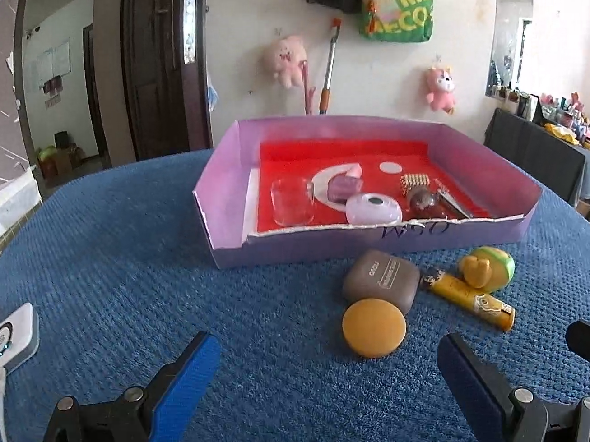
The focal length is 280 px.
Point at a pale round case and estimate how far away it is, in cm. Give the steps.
Position in the image: (373, 209)
Endpoints: (344, 209), (401, 209)
Span in the image = 401 - 344 = 57 px
Actual span ~ 5.1 cm
Distance = focal length * actual span / span in the image = 280 * 5.1 / 57 = 25.1 cm
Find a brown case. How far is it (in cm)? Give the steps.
Position in the image: (381, 279)
Endpoints: (348, 271), (416, 293)
Span in the image = sqrt((416 - 348)**2 + (293 - 271)**2) = 71 px
Actual span ~ 4.7 cm
Distance = focal length * actual span / span in the image = 280 * 4.7 / 71 = 18.5 cm
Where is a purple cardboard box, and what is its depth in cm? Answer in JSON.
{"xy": [447, 236], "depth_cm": 21.4}
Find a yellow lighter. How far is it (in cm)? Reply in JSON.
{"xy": [474, 301], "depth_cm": 17.5}
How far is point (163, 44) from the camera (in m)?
0.45
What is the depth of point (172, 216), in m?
0.26
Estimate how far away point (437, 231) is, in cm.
20.5
